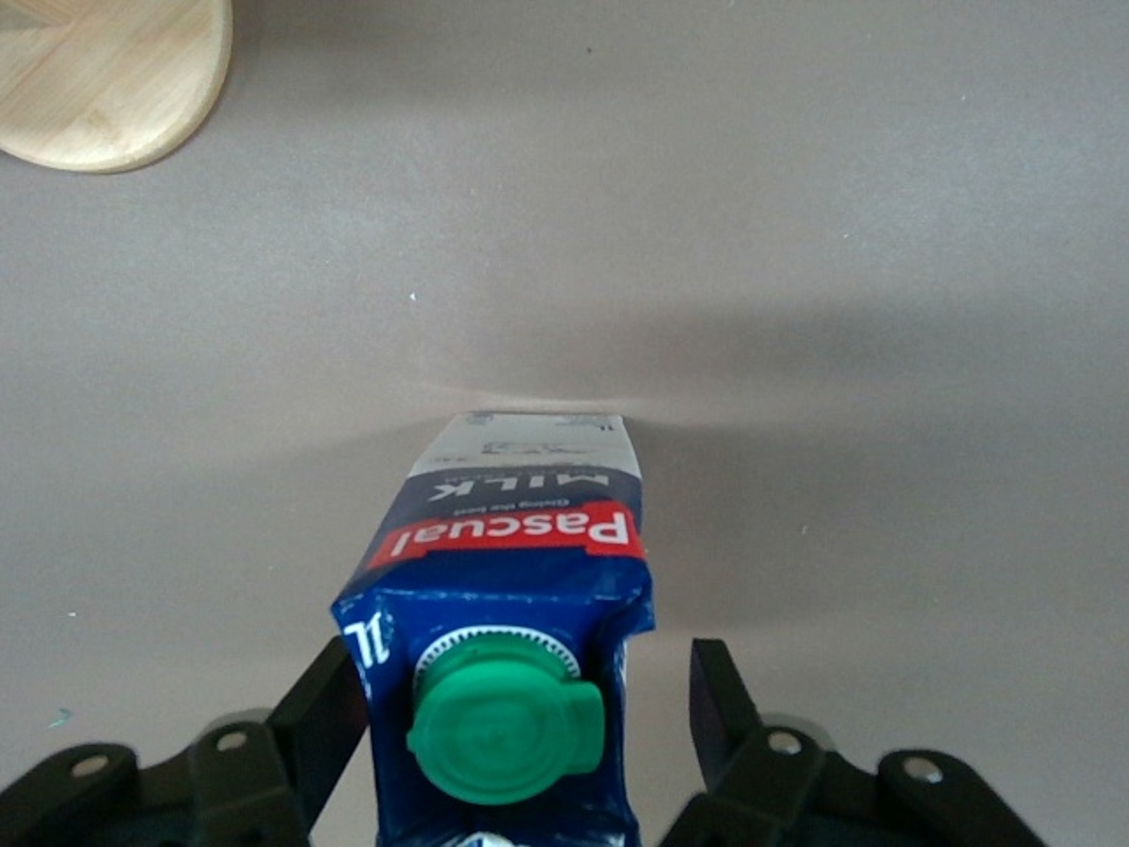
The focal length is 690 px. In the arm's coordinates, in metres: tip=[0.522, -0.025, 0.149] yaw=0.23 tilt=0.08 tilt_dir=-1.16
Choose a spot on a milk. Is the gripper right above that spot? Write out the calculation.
Milk: pixel (501, 655)
Spot straight below the gripper: (527, 689)
Offset right in the picture ≈ -0.003 m
Offset up in the picture ≈ 0.028 m
Picture right, in the arm's axes = (cos(yaw), sin(yaw)) = (cos(0.23), sin(0.23)) = (0.974, 0.228)
Picture up, in the arm's axes = (-sin(yaw), cos(yaw)) = (-0.228, 0.974)
Move = offset right × picture right + offset up × picture up = -0.003 × (0.974, 0.228) + 0.028 × (-0.228, 0.974) = (-0.009, 0.027) m
Goal = tip + move = (0.522, -0.025) + (-0.009, 0.027) = (0.513, 0.002) m
Distance to move = √((-0.009)² + 0.027²) = 0.028 m
Lined up (within 0.02 m)? 0.028 ≥ 0.02, so no
